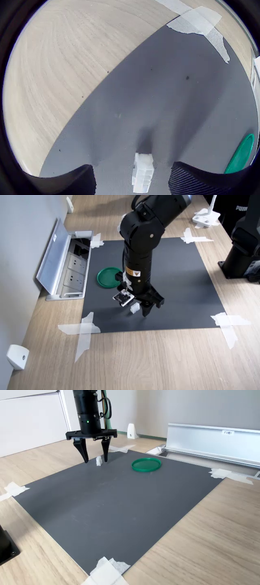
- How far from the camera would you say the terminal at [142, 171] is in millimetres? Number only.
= 66
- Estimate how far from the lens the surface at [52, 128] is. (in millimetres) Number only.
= 92
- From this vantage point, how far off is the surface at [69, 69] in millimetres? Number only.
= 93
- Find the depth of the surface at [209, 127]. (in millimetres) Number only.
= 87
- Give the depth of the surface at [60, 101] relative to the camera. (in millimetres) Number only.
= 93
